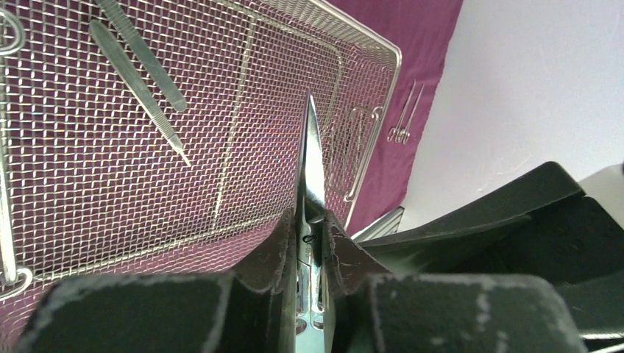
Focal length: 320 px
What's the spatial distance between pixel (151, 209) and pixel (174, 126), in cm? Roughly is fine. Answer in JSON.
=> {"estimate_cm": 7}
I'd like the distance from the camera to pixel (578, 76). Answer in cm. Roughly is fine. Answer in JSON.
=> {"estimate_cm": 58}
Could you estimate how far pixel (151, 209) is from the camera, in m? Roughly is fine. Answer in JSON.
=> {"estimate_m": 0.26}
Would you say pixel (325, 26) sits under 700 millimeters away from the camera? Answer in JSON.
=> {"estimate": true}
